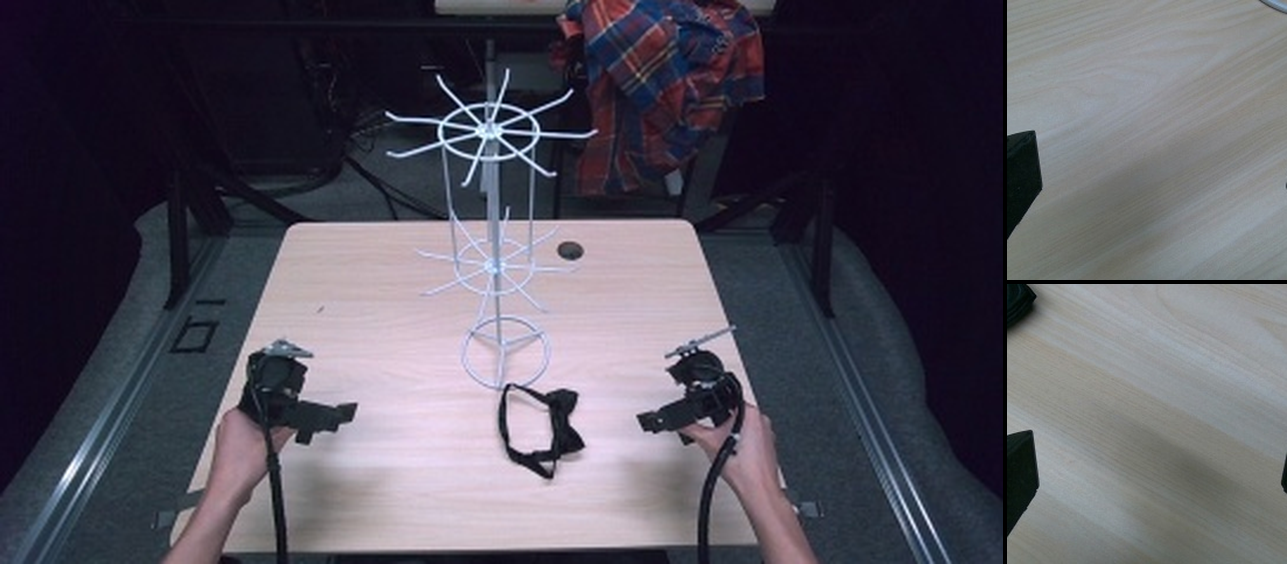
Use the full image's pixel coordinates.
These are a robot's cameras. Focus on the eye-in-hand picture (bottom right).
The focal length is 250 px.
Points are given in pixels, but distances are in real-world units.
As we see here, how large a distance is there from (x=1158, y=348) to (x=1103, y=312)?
0.141 ft

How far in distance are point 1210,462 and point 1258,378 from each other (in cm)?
5.6

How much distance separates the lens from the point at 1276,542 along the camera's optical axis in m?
0.138

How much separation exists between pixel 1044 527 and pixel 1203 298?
16.8cm

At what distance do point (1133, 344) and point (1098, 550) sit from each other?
124mm

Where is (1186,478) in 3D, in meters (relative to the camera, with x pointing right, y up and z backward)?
(0.022, -0.031, -0.145)

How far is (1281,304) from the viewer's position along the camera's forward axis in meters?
0.151

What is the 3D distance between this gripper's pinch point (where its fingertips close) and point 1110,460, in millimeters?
48

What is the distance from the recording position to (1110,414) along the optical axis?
152 millimetres

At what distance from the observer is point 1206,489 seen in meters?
0.143

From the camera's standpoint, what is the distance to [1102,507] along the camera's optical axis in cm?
14.7

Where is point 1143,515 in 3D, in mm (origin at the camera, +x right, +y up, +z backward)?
(-2, -52, -145)

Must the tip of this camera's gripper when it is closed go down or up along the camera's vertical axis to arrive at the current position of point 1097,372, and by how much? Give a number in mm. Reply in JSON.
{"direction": "up", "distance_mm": 39}

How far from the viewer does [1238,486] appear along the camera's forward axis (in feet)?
0.467

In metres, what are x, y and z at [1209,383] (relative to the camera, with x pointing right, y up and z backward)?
(0.036, 0.024, -0.150)

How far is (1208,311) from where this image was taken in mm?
154

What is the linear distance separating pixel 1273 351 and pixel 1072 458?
134 millimetres

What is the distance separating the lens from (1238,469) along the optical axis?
14.3 cm

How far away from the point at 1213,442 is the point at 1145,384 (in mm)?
52

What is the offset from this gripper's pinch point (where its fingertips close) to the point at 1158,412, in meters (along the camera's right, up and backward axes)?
(0.002, 0.013, -0.038)

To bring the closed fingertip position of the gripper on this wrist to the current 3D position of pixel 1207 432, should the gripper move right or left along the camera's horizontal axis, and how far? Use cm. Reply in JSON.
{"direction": "right", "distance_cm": 3.0}

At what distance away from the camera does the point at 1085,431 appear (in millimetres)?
153
